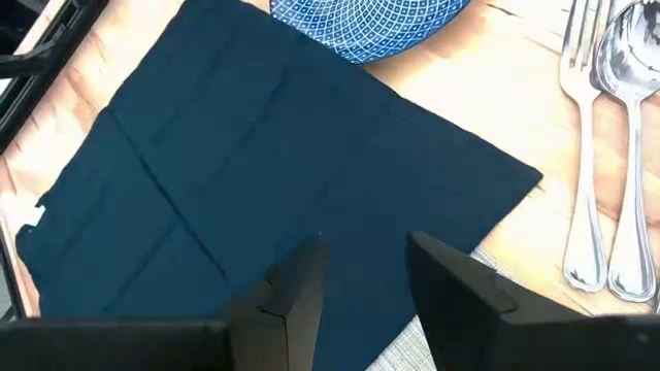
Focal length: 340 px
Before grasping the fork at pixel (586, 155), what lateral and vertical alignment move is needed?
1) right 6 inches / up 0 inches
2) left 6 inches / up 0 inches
1) right 6 inches / up 0 inches
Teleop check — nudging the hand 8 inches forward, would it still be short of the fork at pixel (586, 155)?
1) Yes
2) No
2) No
